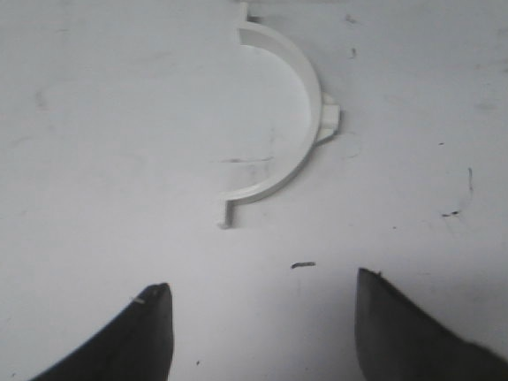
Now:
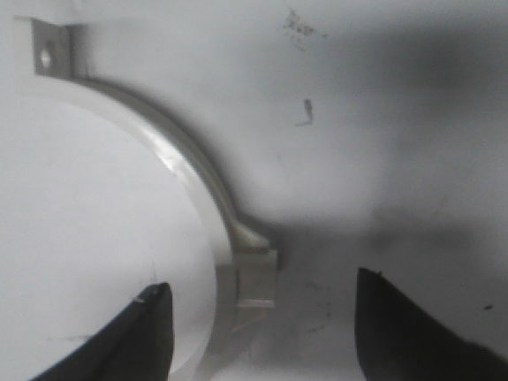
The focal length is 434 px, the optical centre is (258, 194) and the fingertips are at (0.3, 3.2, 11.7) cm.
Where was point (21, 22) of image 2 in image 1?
[240, 2]
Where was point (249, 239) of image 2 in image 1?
[328, 99]
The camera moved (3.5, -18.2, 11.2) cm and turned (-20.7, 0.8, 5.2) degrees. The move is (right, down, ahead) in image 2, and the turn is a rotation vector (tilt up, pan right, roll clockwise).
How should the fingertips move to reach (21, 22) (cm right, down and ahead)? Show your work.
Same point in image 1: (240, 2)
Lens distortion: small
With the camera's turn undone = (240, 2) rotated by (20.7, -0.8, -5.2) degrees = (197, -230)
Shift in y = -230 - 22 = -252 px
Pixels from centre = -230 - 194 = -424 px
Depth = (focal length × move down - pixels from centre × move ahead) / shift = (434 × (-18.2) - (-424) × 11.2) / (-252) = (-7898.8 - (-4748.8)) / (-252) = -3150 / (-252) = 12.5 cm
Right of the camera = (x - centre x) × depth / focal length = (21 - 258) × 12.5 / 434 = -6.8 cm
Down from the camera = (y - centre y) × depth / focal length = (22 - 194) × 12.5 / 434 = -5.0 cm
Offset = (right, down, depth) - fingertips = (-6.8, -5.0, 12.5) - (0.3, 3.2, 11.7) = (-7.1, -8.2, 0.8) cm
Between the fingers? no
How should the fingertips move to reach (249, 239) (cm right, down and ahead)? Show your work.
Same point in image 1: (328, 99)
Lens distortion: small
With the camera's turn undone = (328, 99) rotated by (20.7, -0.8, -5.2) degrees = (315, -95)
Shift in y = -95 - 239 = -334 px
Pixels from centre = -95 - 194 = -289 px
Depth = (focal length × move down - pixels from centre × move ahead) / shift = (434 × (-18.2) - (-289) × 11.2) / (-334) = (-7898.8 - (-3236.8)) / (-334) = -4662 / (-334) = 14.0 cm
Right of the camera = (x - centre x) × depth / focal length = (249 - 258) × 14.0 / 434 = -0.3 cm
Down from the camera = (y - centre y) × depth / focal length = (239 - 194) × 14.0 / 434 = 1.5 cm
Offset = (right, down, depth) - fingertips = (-0.3, 1.5, 14.0) - (0.3, 3.2, 11.7) = (-0.6, -1.7, 2.3) cm
Between the fingers? no
